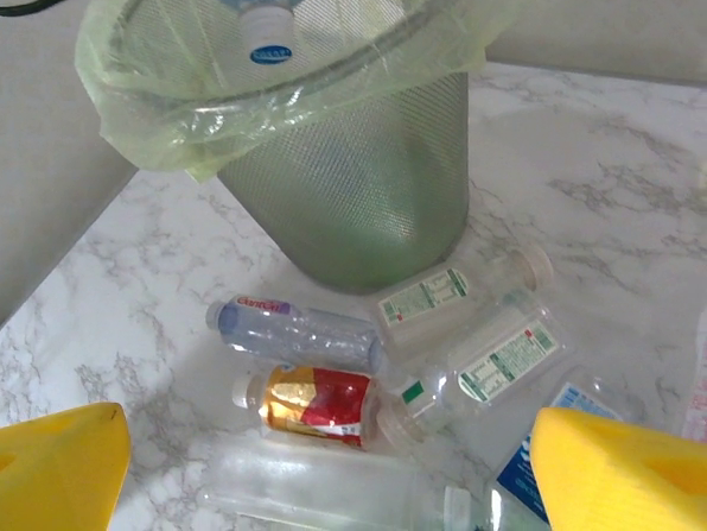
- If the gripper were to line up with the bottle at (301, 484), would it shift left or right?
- Left.
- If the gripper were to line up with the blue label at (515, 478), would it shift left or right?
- Right.
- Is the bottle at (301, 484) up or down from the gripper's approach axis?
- Down.
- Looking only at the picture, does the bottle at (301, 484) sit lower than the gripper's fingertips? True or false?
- True.
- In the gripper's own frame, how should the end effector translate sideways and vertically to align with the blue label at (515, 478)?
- Right 4.9 inches; down 7.9 inches.
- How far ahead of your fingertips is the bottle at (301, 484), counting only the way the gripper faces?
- Roughly 8.4 inches.
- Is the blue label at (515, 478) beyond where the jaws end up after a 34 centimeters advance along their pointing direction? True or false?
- false
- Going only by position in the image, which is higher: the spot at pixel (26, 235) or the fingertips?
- The spot at pixel (26, 235).
